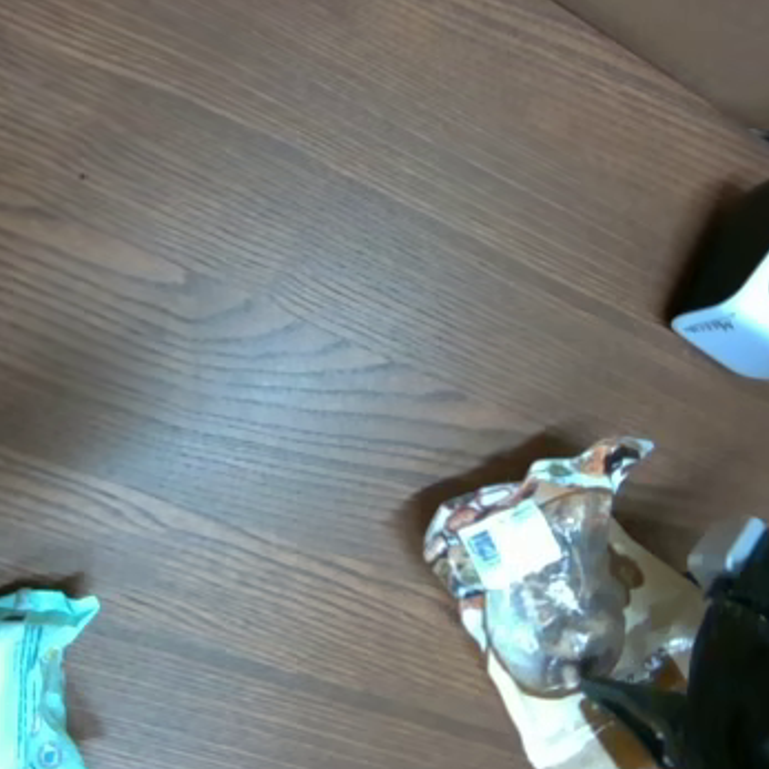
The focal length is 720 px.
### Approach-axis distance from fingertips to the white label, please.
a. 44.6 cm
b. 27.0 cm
b

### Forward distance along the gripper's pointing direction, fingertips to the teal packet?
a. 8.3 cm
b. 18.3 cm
b

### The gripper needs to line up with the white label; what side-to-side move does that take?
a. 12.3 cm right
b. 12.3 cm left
a

